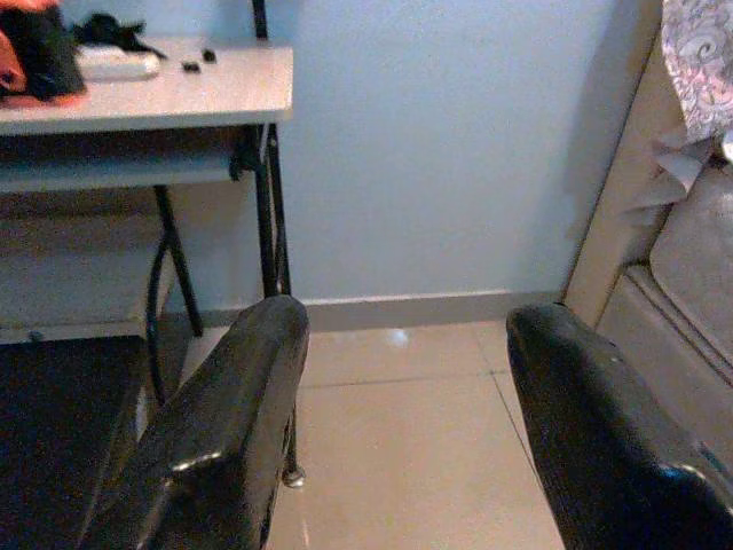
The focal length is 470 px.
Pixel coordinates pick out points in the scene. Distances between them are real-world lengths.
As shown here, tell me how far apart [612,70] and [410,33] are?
0.40 meters

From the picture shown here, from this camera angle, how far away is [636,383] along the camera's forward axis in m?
0.07

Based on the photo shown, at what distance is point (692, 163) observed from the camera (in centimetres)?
78.1

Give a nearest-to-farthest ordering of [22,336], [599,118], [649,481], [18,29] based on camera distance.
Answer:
[649,481]
[18,29]
[22,336]
[599,118]

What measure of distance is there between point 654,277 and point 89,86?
971 mm

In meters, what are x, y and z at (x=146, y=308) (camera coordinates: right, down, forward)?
(-0.373, 0.052, 0.770)

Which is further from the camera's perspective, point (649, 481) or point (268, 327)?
point (268, 327)

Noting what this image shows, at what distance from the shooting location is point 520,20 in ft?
2.69

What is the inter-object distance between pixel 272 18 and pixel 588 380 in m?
0.85

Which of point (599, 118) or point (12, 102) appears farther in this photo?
point (599, 118)

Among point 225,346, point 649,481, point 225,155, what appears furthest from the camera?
point 225,155

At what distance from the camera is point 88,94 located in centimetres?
47.9

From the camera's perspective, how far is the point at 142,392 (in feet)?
2.01

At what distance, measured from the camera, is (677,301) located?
83.8 centimetres

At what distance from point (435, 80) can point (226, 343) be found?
87.4cm

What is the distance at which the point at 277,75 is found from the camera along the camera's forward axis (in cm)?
58.1

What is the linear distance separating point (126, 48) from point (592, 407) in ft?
2.36

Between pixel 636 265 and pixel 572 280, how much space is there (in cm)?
20.3

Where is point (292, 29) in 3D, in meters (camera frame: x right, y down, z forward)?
(-0.133, -0.418, 0.780)

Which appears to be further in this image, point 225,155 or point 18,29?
point 225,155

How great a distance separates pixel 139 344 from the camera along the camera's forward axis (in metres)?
0.63

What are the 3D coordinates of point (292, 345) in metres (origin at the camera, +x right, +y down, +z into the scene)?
(-0.014, 0.013, 0.086)

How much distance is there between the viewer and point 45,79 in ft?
1.41
